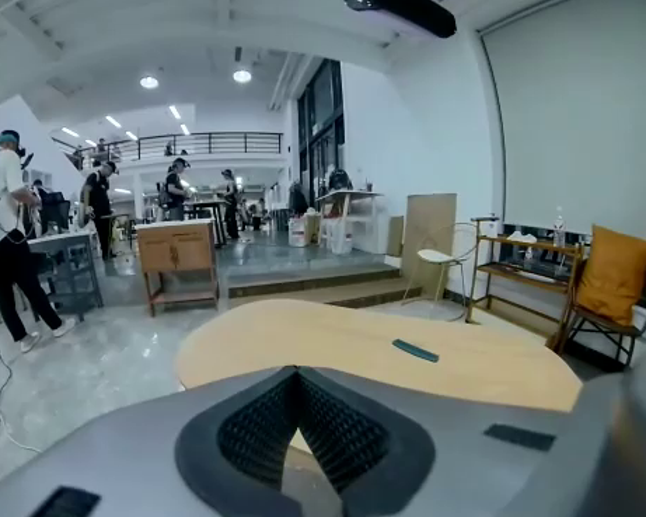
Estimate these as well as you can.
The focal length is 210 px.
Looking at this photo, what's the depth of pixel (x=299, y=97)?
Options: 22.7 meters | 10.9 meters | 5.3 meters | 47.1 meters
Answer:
5.3 meters
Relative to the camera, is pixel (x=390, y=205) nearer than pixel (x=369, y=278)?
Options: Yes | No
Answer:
No
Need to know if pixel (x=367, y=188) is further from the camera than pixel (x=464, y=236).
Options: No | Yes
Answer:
Yes
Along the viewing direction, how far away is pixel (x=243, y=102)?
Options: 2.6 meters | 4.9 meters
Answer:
4.9 meters
